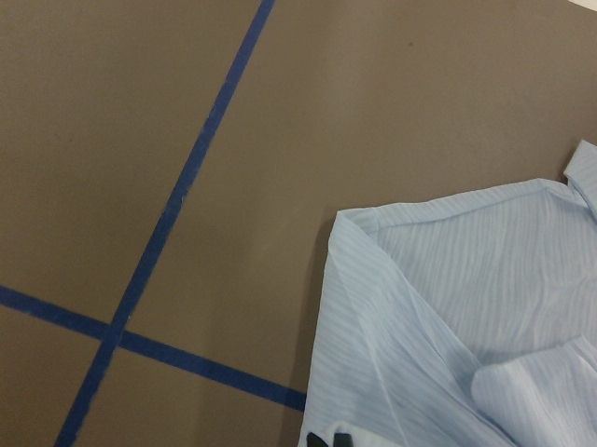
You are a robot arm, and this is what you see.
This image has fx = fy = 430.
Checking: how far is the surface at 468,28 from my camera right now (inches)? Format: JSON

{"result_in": 14.6}

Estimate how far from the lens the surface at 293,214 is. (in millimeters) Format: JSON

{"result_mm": 295}

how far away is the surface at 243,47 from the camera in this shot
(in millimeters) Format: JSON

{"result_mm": 331}

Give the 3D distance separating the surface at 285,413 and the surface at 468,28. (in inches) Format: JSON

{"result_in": 13.4}

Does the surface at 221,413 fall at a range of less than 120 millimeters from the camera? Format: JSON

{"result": false}

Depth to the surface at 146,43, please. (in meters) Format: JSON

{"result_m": 0.319}

